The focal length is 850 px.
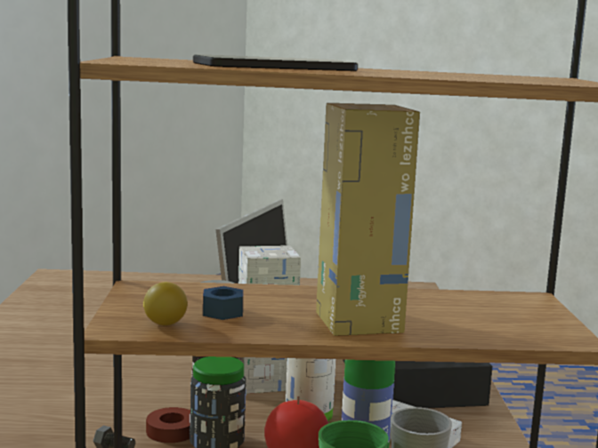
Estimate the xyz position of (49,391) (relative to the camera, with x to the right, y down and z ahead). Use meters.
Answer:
(-0.356, 0.239, 1.225)

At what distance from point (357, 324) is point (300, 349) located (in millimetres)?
61

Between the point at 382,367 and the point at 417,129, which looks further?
the point at 382,367

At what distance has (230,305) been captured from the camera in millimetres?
804

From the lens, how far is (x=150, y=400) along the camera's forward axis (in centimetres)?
120.7

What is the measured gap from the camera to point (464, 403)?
1217 mm

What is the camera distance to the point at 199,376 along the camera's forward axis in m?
1.043

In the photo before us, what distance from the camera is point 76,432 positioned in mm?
755

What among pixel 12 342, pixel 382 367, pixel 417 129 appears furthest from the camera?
pixel 12 342

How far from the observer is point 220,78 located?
2.278ft

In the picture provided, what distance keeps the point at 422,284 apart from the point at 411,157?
1.106 metres

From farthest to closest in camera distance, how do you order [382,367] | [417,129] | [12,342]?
1. [12,342]
2. [382,367]
3. [417,129]

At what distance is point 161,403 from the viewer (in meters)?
1.199

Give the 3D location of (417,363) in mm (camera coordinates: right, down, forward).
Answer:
(171, 200, 1212)

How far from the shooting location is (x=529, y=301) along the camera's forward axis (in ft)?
2.942

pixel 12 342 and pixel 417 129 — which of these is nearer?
pixel 417 129

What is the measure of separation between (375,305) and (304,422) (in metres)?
0.296

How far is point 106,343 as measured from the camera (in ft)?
2.434

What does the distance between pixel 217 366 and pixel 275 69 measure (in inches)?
17.90

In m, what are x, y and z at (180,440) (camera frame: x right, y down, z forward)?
(-0.151, 0.276, 1.087)

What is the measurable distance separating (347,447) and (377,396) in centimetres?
8.7

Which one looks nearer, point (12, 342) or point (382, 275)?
point (382, 275)

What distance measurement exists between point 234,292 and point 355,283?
13.0cm
